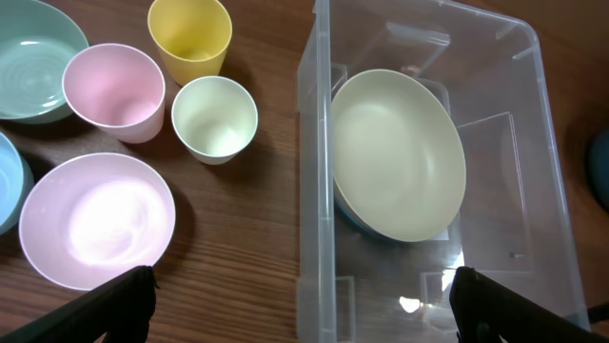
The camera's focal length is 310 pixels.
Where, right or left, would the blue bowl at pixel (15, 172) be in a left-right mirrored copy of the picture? right
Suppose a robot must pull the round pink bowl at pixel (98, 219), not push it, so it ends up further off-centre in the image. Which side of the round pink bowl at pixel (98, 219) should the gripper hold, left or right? left
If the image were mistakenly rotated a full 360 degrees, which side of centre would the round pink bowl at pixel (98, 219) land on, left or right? left
